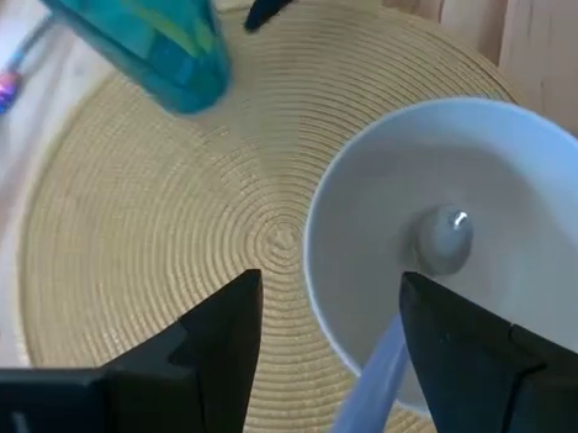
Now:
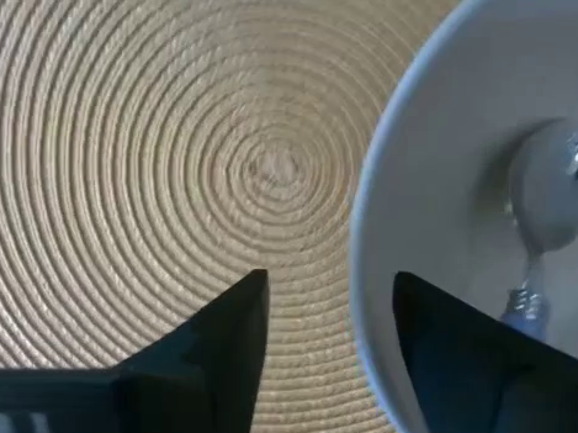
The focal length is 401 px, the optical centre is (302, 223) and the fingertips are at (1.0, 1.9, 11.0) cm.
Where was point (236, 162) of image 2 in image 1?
[259, 236]
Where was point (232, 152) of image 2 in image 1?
[257, 231]
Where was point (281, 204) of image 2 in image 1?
[286, 260]
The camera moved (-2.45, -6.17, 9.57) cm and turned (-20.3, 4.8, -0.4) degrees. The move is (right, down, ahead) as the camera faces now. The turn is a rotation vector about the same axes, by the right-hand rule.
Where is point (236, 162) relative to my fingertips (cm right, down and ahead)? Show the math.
Match in image 1: (259, 236)
Lens distortion: small
Corrected for the turn = (259, 236) rotated by (20.3, -4.8, 0.4) degrees = (221, 88)
Disparity in y = 88 − 162 = -74 px
Pixels from centre = 88 − 223 = -135 px
Depth = (focal length × move down − pixels from centre × move ahead) / disparity = (401 × (-6.17) − (-135) × 9.57) / (-74) = (-2474.17 − (-1291.95)) / (-74) = -1182.22 / (-74) = 16.0 cm
Right of the camera = (x − centre x) × depth / focal length = (236 − 302) × 16.0 / 401 = -2.6 cm
Down from the camera = (y − centre y) × depth / focal length = (162 − 223) × 16.0 / 401 = -2.4 cm
Offset = (right, down, depth) − fingertips = (-2.6, -2.4, 16.0) − (1.0, 1.9, 11.0) = (-3.6, -4.3, 5.0) cm
Would closing now pinch that exact spot? no
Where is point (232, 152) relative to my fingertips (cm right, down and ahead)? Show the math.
Match in image 1: (257, 231)
Lens distortion: small
Corrected for the turn = (257, 231) rotated by (20.3, -4.8, 0.4) degrees = (219, 82)
Disparity in y = 82 − 152 = -70 px
Pixels from centre = 82 − 223 = -141 px
Depth = (focal length × move down − pixels from centre × move ahead) / disparity = (401 × (-6.17) − (-141) × 9.57) / (-70) = (-2474.17 − (-1349.37)) / (-70) = -1124.8 / (-70) = 16.1 cm
Right of the camera = (x − centre x) × depth / focal length = (232 − 302) × 16.1 / 401 = -2.8 cm
Down from the camera = (y − centre y) × depth / focal length = (152 − 223) × 16.1 / 401 = -2.9 cm
Offset = (right, down, depth) − fingertips = (-2.8, -2.9, 16.1) − (1.0, 1.9, 11.0) = (-3.8, -4.8, 5.1) cm
Would closing now pinch that exact spot? no
